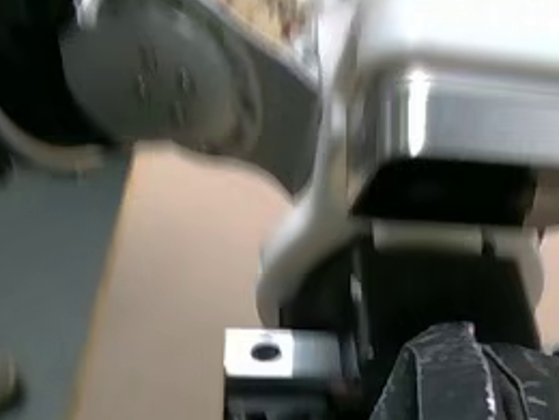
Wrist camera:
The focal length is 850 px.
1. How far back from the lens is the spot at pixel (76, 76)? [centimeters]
26.7 centimeters
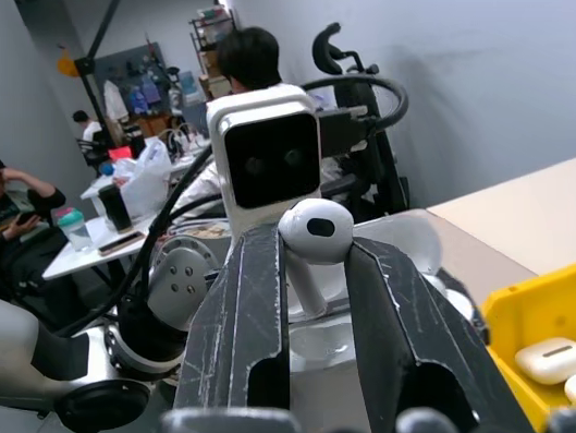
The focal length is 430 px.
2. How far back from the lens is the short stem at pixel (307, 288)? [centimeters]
14.0 centimeters
